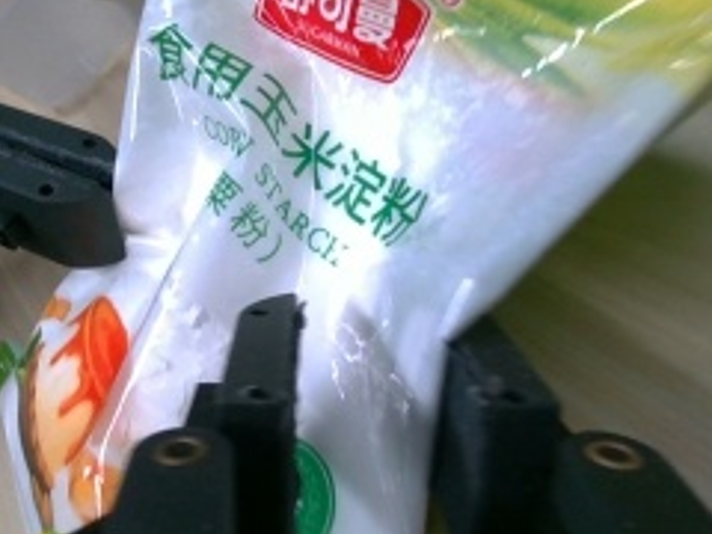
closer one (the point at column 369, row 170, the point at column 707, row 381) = the point at column 369, row 170
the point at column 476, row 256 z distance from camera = 8.8cm
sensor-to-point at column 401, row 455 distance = 8.9cm
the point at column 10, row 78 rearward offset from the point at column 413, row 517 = 16.6cm
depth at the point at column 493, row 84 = 8.7cm
